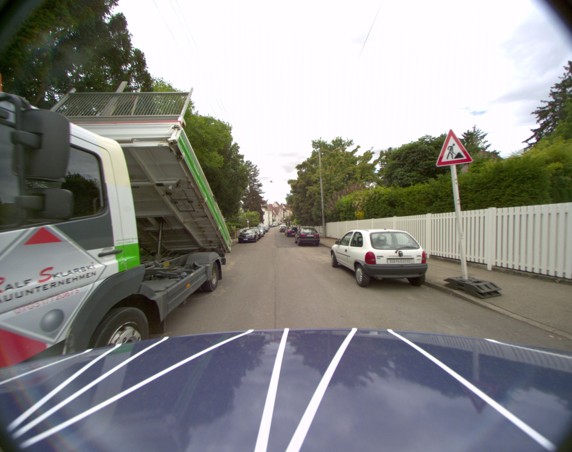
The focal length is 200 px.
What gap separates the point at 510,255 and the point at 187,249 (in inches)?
330

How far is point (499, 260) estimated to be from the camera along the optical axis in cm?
514

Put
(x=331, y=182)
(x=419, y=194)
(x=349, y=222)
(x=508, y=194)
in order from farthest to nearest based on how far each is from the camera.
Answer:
(x=331, y=182), (x=349, y=222), (x=419, y=194), (x=508, y=194)

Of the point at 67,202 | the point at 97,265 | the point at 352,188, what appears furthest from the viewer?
the point at 352,188

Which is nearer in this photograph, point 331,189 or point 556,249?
point 556,249

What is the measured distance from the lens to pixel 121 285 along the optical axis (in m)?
2.07

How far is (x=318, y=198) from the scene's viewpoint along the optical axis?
24.0m

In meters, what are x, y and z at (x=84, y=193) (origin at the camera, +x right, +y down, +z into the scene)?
(-3.48, -0.60, 3.45)

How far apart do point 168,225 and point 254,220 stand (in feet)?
157

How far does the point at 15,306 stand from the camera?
126 centimetres

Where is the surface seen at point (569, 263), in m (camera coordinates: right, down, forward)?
(5.51, 0.69, 3.92)

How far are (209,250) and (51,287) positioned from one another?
4.52 m

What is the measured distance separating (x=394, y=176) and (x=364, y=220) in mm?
3690

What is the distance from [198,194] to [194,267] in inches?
66.3

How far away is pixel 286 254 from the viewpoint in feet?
39.4

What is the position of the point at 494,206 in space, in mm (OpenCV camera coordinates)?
(5932, -630, 5734)

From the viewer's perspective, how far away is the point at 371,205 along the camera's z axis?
38.3ft

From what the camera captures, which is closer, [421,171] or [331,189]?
[421,171]

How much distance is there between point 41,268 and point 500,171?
8.86 meters

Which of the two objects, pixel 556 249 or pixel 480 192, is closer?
pixel 556 249

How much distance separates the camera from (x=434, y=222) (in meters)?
7.18

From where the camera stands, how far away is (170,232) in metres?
4.99

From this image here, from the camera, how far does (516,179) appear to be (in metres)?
5.28
